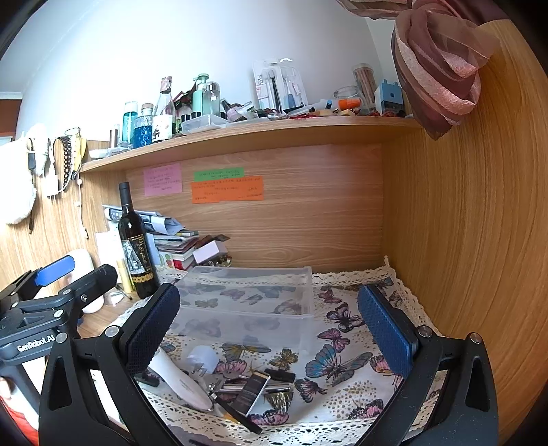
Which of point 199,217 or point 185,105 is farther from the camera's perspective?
point 199,217

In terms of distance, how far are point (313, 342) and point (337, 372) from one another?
7.5cm

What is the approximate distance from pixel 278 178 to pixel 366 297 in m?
0.458

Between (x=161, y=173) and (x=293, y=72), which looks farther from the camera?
(x=161, y=173)

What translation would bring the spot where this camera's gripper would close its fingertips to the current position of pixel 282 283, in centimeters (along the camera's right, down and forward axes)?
(3.0, 9.7, 36.7)

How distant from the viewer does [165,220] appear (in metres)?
0.510

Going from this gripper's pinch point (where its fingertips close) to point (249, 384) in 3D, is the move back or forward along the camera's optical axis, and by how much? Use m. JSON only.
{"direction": "forward", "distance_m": 0.076}

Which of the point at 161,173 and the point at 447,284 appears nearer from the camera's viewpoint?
the point at 447,284

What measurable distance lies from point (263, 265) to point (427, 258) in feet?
1.383

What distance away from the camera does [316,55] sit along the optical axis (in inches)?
17.29

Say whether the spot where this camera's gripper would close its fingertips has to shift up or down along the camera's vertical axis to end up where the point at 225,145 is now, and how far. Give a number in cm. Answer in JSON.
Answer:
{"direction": "up", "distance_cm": 20.1}

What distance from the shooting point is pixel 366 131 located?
326mm

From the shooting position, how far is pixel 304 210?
0.537m

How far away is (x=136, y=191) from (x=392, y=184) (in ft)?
2.428

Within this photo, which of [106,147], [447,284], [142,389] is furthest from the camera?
[106,147]

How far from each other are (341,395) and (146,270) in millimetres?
474

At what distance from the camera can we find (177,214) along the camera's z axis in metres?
0.590

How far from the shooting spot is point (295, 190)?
0.527 meters

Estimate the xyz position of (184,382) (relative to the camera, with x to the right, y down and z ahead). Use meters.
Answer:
(-0.109, 0.198, 0.201)

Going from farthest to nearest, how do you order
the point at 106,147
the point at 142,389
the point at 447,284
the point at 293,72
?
the point at 106,147 → the point at 293,72 → the point at 447,284 → the point at 142,389

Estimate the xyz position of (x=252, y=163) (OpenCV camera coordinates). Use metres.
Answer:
(-0.042, -0.165, 0.523)

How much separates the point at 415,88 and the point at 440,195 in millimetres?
179

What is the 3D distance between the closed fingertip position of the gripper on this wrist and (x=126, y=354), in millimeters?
93

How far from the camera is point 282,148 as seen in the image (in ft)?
1.649

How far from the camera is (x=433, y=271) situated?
0.864 ft

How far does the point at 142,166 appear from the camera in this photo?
1.848 ft

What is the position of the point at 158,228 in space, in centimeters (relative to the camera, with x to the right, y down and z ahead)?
(-27.8, 0.3, 48.0)
